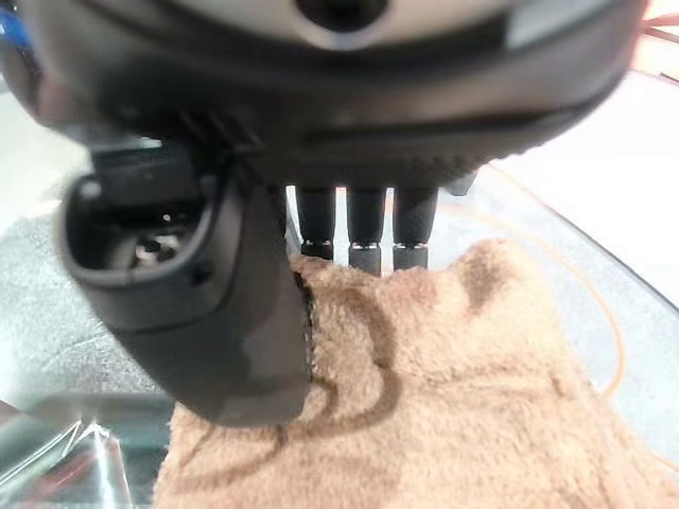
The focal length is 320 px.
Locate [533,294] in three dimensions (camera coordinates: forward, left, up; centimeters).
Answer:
(9.1, -5.6, -0.8)

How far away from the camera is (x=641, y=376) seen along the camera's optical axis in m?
0.19

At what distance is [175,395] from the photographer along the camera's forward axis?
6.7cm

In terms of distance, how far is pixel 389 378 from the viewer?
88mm

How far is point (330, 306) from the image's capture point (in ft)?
0.32

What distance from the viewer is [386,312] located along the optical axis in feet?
0.30

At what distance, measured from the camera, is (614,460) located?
3.00 inches

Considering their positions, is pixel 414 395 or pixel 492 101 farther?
pixel 414 395

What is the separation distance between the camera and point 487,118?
0.05 metres

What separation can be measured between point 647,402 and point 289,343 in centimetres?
22.0

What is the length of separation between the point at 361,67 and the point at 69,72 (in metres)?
0.04

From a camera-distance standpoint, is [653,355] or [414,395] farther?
[653,355]

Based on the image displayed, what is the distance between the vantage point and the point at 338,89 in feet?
0.15

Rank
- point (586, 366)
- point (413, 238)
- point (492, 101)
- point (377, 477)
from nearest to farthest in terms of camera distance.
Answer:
point (492, 101) → point (377, 477) → point (413, 238) → point (586, 366)

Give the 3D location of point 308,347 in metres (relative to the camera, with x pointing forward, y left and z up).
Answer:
(0.092, 0.008, -0.024)

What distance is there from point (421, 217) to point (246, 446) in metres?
0.10

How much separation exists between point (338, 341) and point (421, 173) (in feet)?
0.17

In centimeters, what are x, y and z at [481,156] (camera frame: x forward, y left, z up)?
(5.9, -2.7, 2.0)

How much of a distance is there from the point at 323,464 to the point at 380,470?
0.01 metres

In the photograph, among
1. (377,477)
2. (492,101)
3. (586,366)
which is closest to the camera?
(492,101)

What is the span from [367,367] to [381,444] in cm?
1.9

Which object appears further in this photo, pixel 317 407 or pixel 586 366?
pixel 586 366

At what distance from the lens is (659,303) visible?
0.741 ft
